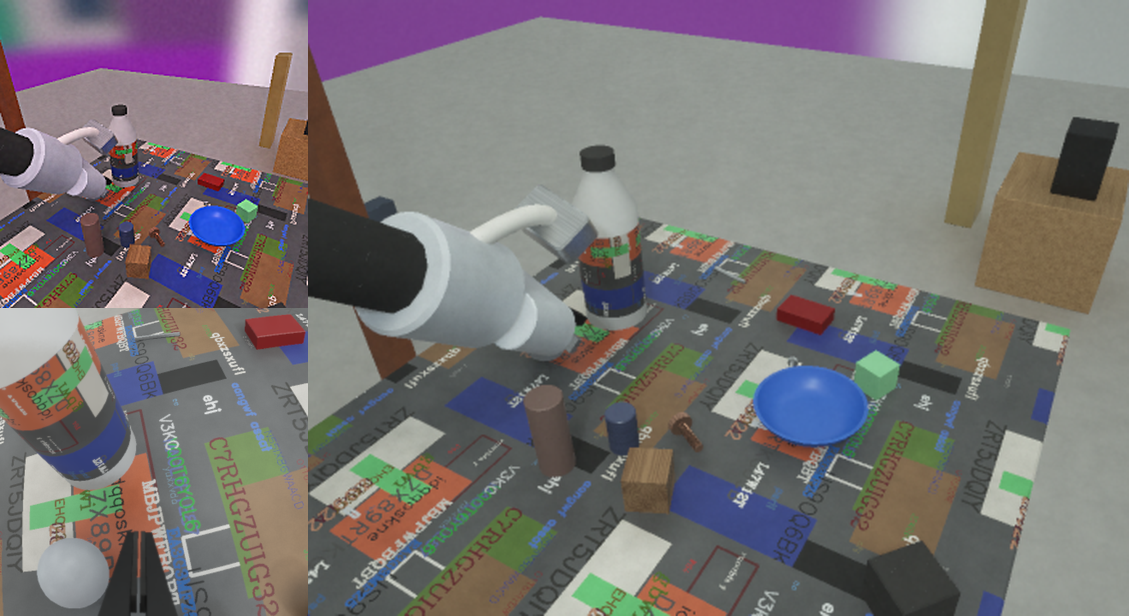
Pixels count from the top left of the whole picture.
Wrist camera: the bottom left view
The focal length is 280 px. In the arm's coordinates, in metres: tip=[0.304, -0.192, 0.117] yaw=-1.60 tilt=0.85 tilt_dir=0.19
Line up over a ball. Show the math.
Ball: at (73, 572)
Where the gripper would land if lowered vertically: (164, 561)
Error right in the picture ~ -0.038 m
Error up in the picture ~ -0.011 m
Picture right, in the arm's axes = (cos(yaw), sin(yaw)) = (cos(-1.60), sin(-1.60)) = (-0.029, -1.000)
Picture up, in the arm's axes = (-sin(yaw), cos(yaw)) = (1.000, -0.029)
Move = error right * picture right + error up * picture up = -0.038 * (-0.029, -1.000) + (-0.011) * (1.000, -0.029) = (-0.010, 0.038) m
New position = tip + move = (0.304, -0.192) + (-0.010, 0.038) = (0.294, -0.154) m
Distance to move = sqrt((-0.010)**2 + 0.038**2) = 0.039 m
Already lined up (within 0.02 m)? 0.039 >= 0.02, so no
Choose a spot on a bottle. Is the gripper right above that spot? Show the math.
Bottle: at (45, 387)
Where the gripper would land if lowered vertically: (164, 561)
Error right in the picture ~ -0.033 m
Error up in the picture ~ 0.054 m
Picture right, in the arm's axes = (cos(yaw), sin(yaw)) = (cos(-1.60), sin(-1.60)) = (-0.029, -1.000)
Picture up, in the arm's axes = (-sin(yaw), cos(yaw)) = (1.000, -0.029)
Move = error right * picture right + error up * picture up = -0.033 * (-0.029, -1.000) + 0.054 * (1.000, -0.029) = (0.055, 0.031) m
New position = tip + move = (0.304, -0.192) + (0.055, 0.031) = (0.359, -0.161) m
Distance to move = sqrt(0.055**2 + 0.031**2) = 0.063 m
Lined up (within 0.02 m)? 0.063 >= 0.02, so no
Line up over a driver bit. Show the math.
Driver bit: at (157, 336)
Where the gripper would land if lowered vertically: (164, 561)
Error right in the picture ~ 0.000 m
Error up in the picture ~ 0.202 m
Picture right, in the arm's axes = (cos(yaw), sin(yaw)) = (cos(-1.60), sin(-1.60)) = (-0.029, -1.000)
Picture up, in the arm's axes = (-sin(yaw), cos(yaw)) = (1.000, -0.029)
Move = error right * picture right + error up * picture up = 0.000 * (-0.029, -1.000) + 0.202 * (1.000, -0.029) = (0.202, -0.006) m
New position = tip + move = (0.304, -0.192) + (0.202, -0.006) = (0.506, -0.198) m
Distance to move = sqrt(0.202**2 + (-0.006)**2) = 0.202 m
Already lined up (within 0.02 m)? 0.202 >= 0.02, so no
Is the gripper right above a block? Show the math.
Block: at (274, 331)
Where the gripper would land if lowered vertically: (164, 561)
Error right in the picture ~ 0.105 m
Error up in the picture ~ 0.174 m
Picture right, in the arm's axes = (cos(yaw), sin(yaw)) = (cos(-1.60), sin(-1.60)) = (-0.029, -1.000)
Picture up, in the arm's axes = (-sin(yaw), cos(yaw)) = (1.000, -0.029)
Move = error right * picture right + error up * picture up = 0.105 * (-0.029, -1.000) + 0.174 * (1.000, -0.029) = (0.171, -0.110) m
New position = tip + move = (0.304, -0.192) + (0.171, -0.110) = (0.475, -0.302) m
Distance to move = sqrt(0.171**2 + (-0.110)**2) = 0.203 m
Lined up (within 0.02 m)? 0.203 >= 0.02, so no
